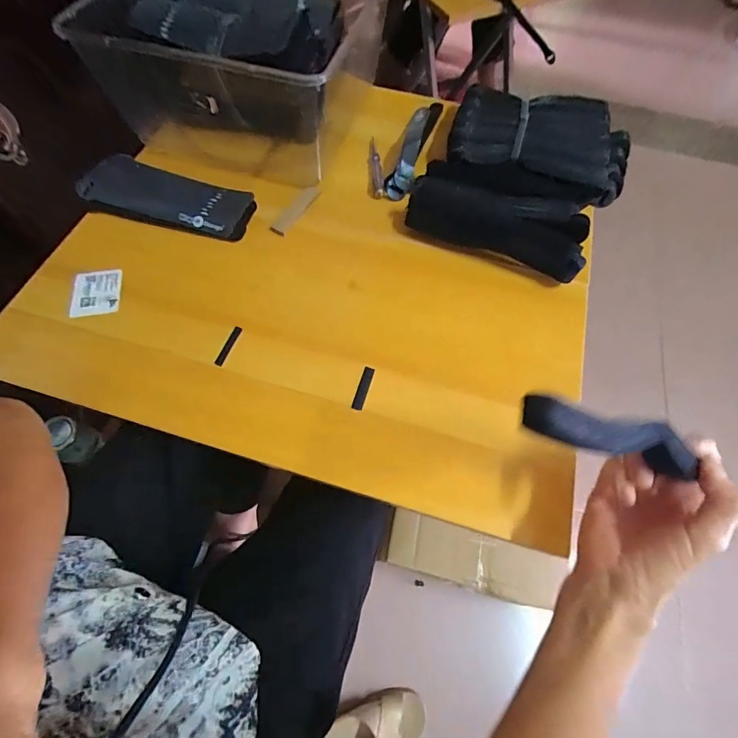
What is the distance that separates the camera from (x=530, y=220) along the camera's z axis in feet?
1.473

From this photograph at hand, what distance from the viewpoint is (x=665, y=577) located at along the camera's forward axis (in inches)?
10.16

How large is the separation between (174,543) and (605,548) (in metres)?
0.491

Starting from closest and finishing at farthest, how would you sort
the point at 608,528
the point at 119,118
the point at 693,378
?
the point at 608,528 < the point at 119,118 < the point at 693,378

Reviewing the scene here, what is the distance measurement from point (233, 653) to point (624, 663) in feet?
0.907

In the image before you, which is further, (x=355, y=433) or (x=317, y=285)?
(x=317, y=285)

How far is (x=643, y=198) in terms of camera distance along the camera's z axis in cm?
93.2

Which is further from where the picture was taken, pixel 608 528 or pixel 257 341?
pixel 257 341

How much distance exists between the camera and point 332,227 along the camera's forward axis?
1.596 feet

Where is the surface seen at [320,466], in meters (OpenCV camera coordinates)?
(-0.044, 0.087, 0.359)

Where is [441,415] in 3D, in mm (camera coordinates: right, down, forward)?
(69, 45, 384)

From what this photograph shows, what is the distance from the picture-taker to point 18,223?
0.491 meters

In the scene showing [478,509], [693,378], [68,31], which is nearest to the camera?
[478,509]

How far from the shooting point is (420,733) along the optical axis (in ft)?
2.095

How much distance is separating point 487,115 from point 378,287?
0.298 meters

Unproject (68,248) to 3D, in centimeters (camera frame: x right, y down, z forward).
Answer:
(-33.5, -13.5, 44.8)

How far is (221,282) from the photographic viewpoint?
1.465 feet

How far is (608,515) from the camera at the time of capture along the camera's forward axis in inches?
11.64

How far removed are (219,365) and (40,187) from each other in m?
0.357

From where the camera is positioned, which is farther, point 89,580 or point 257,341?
point 257,341

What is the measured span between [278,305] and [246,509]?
12.28 inches

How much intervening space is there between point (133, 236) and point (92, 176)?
0.315 feet

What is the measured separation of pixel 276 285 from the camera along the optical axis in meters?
0.442
